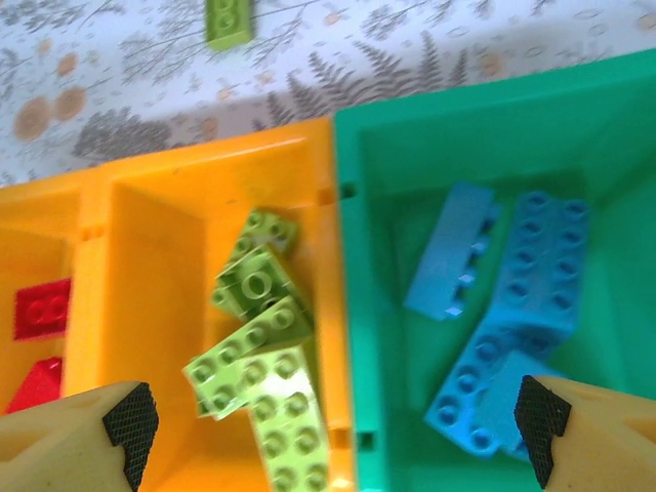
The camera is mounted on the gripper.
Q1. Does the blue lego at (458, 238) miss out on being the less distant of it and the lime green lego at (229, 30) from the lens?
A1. no

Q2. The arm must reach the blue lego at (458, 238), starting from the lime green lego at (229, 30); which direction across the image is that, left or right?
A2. right

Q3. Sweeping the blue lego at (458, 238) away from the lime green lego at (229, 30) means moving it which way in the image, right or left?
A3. right

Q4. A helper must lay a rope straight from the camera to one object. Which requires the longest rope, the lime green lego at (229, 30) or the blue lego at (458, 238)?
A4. the lime green lego

